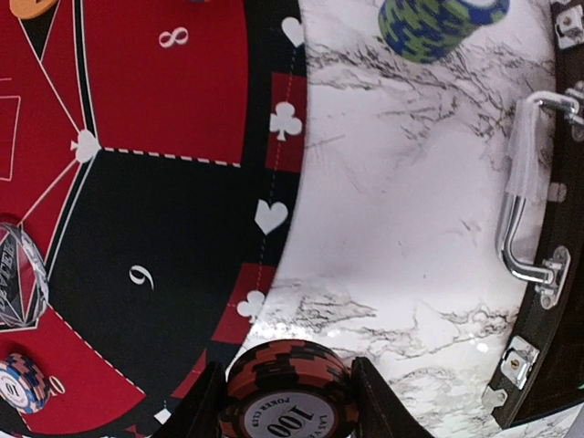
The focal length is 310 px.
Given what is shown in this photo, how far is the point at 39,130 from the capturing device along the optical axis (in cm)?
12.2

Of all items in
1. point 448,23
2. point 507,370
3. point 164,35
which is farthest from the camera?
point 507,370

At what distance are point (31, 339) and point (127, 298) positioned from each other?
0.277 ft

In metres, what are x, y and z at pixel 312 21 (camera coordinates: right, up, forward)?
(0.013, 0.090, 0.126)

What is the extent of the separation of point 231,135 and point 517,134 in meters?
0.15

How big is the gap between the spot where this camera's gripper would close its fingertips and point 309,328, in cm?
5.5

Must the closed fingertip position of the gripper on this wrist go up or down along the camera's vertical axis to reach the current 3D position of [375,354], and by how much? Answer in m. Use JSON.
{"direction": "down", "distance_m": 0.021}

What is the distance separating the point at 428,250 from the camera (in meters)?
0.14

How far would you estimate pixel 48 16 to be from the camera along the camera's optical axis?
11.2 centimetres

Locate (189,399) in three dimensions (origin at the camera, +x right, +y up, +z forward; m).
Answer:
(-0.024, -0.047, 0.069)

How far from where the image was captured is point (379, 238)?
5.60 inches

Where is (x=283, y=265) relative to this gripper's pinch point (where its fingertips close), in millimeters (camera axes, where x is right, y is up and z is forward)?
(-2, 30, 47)

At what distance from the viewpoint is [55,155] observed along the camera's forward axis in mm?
125

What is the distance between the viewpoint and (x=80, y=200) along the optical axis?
0.13m

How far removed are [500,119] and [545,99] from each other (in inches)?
1.22

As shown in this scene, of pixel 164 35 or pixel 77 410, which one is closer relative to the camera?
pixel 164 35

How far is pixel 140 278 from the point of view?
0.447ft

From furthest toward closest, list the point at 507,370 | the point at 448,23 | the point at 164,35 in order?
the point at 507,370, the point at 164,35, the point at 448,23

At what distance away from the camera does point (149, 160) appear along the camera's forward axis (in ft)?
0.42

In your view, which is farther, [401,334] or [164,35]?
[401,334]

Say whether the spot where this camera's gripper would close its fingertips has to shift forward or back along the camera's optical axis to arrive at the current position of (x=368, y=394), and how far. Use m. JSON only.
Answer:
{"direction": "back", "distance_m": 0.022}

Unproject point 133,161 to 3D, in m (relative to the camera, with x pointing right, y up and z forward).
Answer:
(-0.067, 0.024, 0.128)

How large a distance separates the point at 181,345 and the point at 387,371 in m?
0.11

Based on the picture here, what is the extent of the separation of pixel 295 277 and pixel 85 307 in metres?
0.11

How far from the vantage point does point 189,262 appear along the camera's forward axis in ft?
0.45

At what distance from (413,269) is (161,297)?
0.12 m

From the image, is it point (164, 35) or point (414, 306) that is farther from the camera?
point (414, 306)
